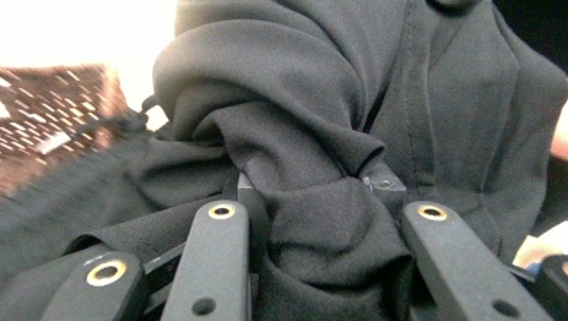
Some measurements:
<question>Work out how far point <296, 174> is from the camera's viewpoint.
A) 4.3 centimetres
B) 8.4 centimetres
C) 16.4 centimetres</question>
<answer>B)</answer>
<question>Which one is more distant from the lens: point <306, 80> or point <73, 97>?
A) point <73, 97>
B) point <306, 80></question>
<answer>A)</answer>
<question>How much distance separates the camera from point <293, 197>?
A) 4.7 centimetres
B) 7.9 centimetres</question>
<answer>B)</answer>
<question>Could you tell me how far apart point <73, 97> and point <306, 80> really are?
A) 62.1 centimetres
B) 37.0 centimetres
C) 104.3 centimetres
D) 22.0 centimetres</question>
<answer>B)</answer>
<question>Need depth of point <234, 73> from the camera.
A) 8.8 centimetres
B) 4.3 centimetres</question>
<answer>A)</answer>
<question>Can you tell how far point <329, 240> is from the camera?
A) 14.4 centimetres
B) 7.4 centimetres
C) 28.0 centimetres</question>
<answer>B)</answer>
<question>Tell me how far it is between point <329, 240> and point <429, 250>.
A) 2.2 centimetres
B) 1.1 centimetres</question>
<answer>A)</answer>
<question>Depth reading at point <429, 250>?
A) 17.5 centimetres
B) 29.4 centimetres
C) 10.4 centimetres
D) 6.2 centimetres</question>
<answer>D)</answer>
